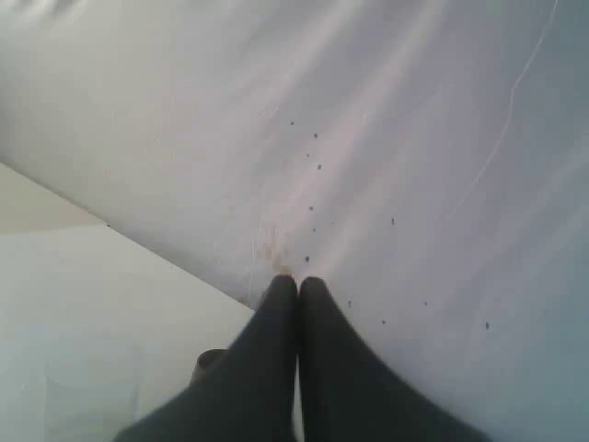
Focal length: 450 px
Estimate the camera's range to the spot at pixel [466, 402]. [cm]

73.6

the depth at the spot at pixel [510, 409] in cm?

70.2

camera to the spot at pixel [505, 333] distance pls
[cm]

70.8

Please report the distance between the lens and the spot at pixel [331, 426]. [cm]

6.0

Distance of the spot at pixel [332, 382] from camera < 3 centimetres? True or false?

false

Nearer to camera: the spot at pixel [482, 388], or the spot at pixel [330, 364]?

spot at pixel [330, 364]

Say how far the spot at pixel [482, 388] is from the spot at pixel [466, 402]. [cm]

3.7

